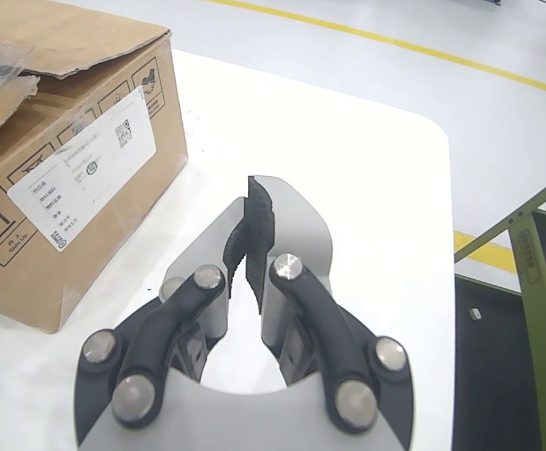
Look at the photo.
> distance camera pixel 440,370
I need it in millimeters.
279 mm
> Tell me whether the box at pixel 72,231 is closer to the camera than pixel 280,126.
Yes
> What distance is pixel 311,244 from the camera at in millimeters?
98 mm
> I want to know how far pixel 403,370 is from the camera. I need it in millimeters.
71 mm
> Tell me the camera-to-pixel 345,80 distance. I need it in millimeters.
1556 mm
